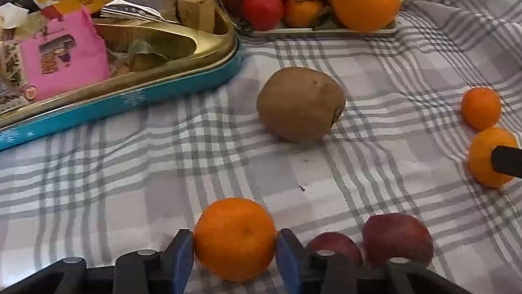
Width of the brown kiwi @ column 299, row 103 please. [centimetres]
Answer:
5.2 centimetres.
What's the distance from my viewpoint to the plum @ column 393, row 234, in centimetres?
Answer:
15.7 centimetres.
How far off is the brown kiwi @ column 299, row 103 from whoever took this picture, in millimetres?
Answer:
202 millimetres.
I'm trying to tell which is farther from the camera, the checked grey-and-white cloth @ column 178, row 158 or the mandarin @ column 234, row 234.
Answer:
The checked grey-and-white cloth.
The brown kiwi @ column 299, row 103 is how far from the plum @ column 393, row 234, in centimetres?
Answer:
9.5 centimetres.
